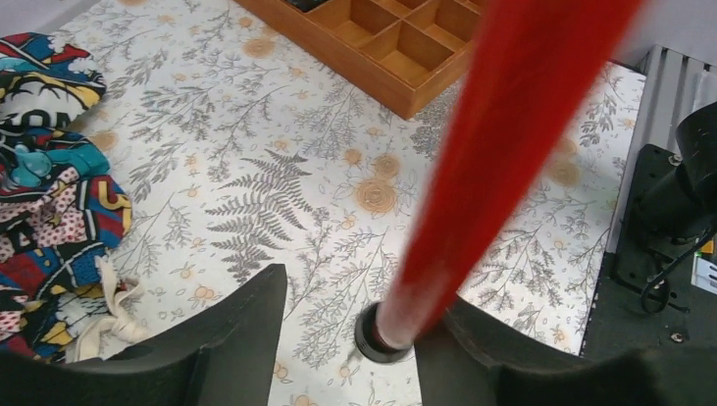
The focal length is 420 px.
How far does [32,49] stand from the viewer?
0.490 m

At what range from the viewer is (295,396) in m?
0.335

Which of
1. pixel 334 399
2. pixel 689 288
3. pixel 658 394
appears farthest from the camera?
pixel 689 288

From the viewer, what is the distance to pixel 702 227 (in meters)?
0.407

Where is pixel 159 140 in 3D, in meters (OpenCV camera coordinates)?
(-0.217, -0.068, 0.458)

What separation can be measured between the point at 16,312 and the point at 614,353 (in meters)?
0.480

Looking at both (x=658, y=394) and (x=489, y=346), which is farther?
(x=489, y=346)

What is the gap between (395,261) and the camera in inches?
16.07

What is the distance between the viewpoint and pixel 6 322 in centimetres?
27.5

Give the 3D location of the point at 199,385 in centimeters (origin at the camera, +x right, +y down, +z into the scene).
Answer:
(-2.8, 3.2, 7.3)

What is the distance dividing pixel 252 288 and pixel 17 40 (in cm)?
56.9

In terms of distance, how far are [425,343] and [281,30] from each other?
1.738 feet

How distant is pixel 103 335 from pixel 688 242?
56.1 centimetres

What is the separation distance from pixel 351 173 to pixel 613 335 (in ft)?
0.976

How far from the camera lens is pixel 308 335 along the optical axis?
362mm

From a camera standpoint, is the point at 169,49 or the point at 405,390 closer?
the point at 405,390

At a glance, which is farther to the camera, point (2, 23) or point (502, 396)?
point (2, 23)

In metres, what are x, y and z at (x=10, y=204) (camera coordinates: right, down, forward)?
(-0.280, 0.001, 0.332)

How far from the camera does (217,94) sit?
502 mm

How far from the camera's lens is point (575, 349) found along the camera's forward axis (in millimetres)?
376

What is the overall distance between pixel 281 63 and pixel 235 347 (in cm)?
49.6

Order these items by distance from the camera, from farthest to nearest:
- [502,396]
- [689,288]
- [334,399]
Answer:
[689,288], [334,399], [502,396]

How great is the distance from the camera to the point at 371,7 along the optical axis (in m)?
0.553
